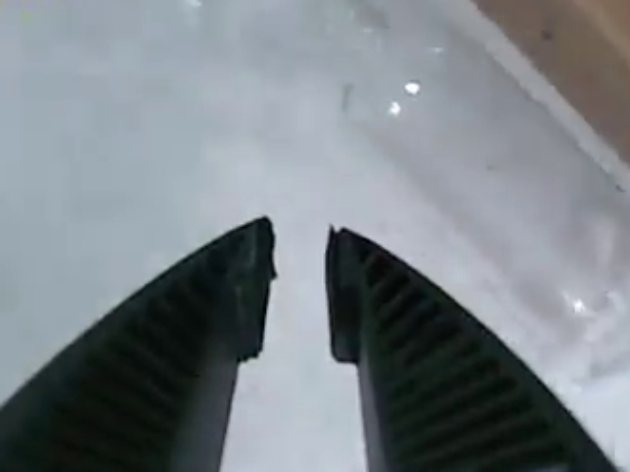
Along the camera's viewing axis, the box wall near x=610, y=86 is 217 millimetres out.
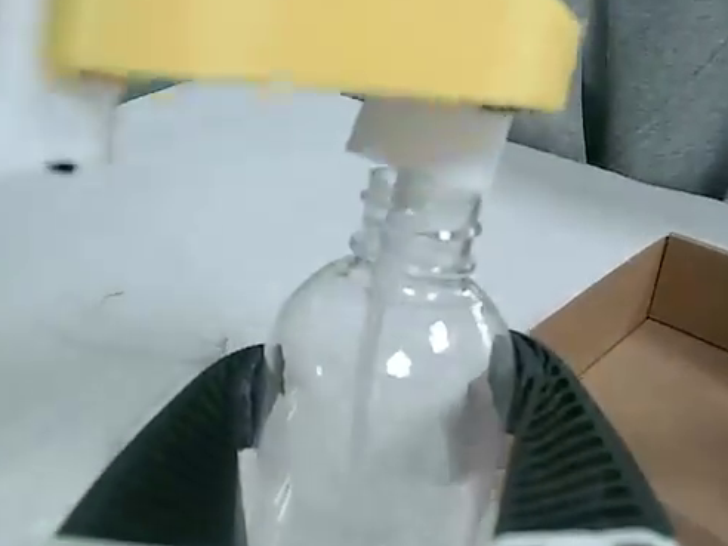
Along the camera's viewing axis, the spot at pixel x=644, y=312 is 357 millimetres out.
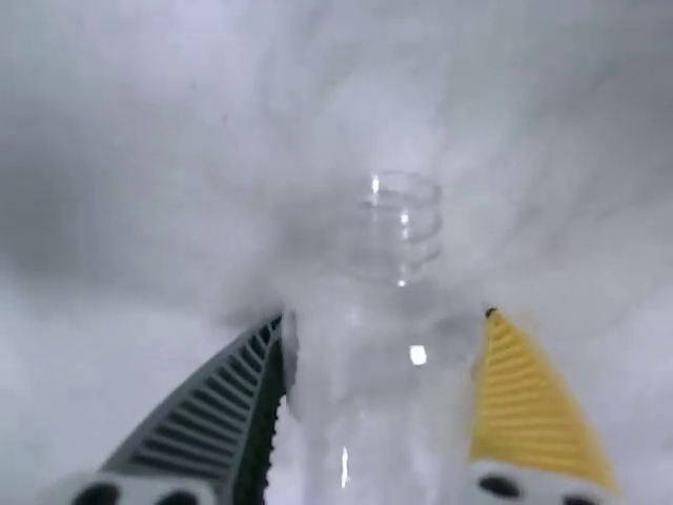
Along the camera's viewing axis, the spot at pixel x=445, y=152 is 102 millimetres out.
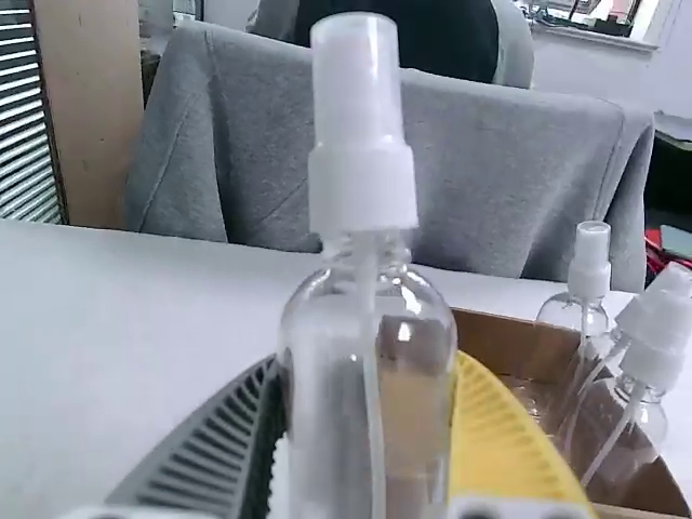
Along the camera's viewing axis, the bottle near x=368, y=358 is 88 millimetres out.
